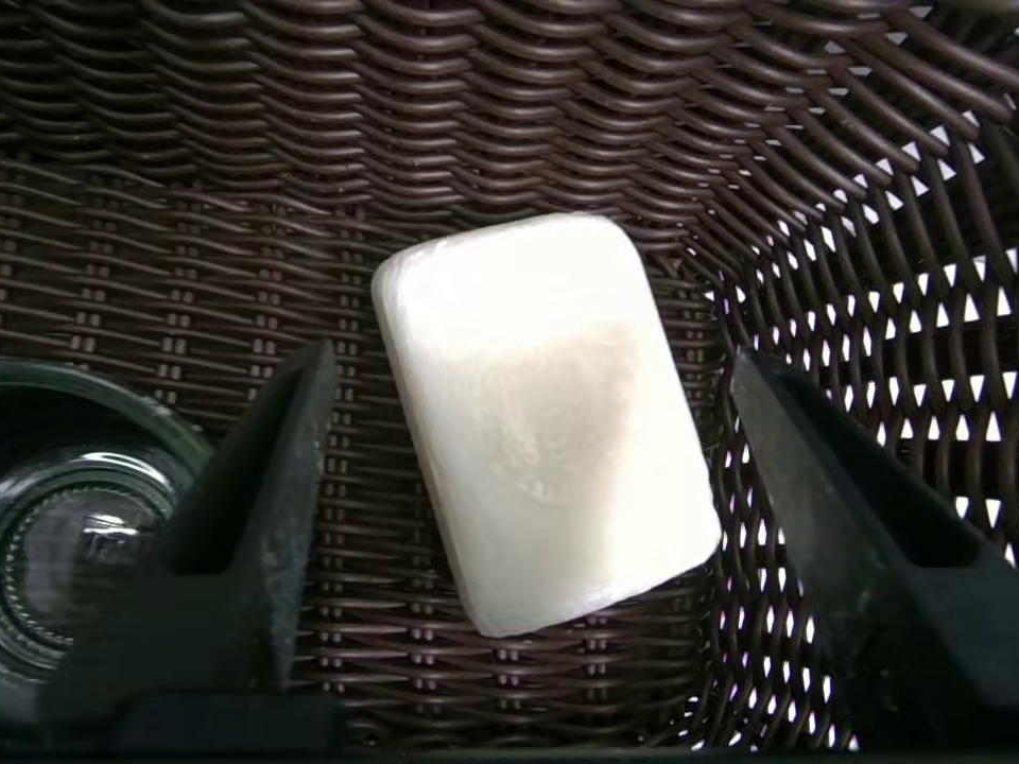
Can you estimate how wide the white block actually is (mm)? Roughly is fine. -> 64 mm
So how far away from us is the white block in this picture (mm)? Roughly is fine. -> 156 mm
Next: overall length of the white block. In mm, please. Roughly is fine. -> 91 mm
